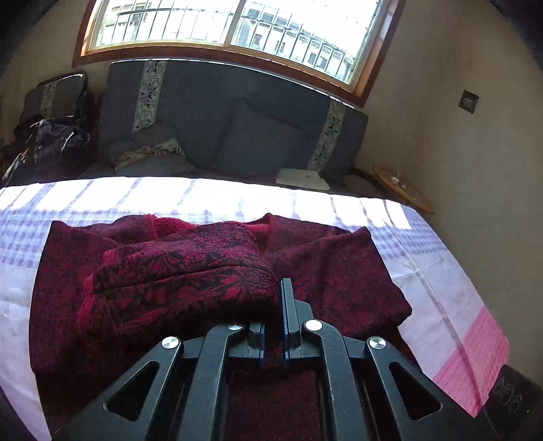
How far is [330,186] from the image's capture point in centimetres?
127.8

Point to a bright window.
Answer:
(237, 26)

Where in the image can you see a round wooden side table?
(403, 189)

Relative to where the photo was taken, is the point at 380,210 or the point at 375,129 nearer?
the point at 380,210

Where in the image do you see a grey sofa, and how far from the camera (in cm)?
(221, 118), 92.7 cm

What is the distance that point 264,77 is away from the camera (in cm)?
85.8

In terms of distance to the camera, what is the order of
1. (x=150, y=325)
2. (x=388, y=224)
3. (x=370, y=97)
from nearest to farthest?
(x=150, y=325) → (x=388, y=224) → (x=370, y=97)

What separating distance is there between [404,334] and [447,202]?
1614 millimetres

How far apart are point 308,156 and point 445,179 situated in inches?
47.53

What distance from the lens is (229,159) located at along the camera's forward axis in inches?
38.56

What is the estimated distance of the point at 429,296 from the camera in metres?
0.32

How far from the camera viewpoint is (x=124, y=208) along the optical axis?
0.26 m

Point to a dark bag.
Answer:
(44, 145)

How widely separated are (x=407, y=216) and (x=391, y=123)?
1.29m

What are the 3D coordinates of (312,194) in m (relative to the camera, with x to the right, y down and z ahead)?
(0.089, -0.079, 0.458)

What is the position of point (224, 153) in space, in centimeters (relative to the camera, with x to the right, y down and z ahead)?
(-23.6, -38.1, 97.5)

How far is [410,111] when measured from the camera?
4.338 ft

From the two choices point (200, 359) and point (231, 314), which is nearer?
point (200, 359)

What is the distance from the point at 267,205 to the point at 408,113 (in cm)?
181.1

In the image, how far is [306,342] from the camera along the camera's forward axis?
0.07 m

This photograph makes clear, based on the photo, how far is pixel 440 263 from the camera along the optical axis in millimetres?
443
